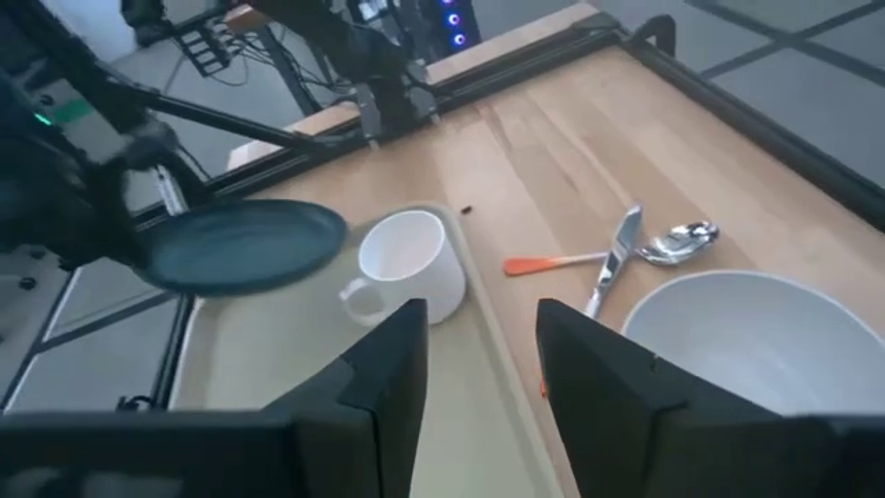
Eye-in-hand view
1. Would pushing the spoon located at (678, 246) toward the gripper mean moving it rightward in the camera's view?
No.
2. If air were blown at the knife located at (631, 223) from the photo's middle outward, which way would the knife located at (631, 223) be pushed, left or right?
Right.
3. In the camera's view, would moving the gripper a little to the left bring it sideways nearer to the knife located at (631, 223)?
No.
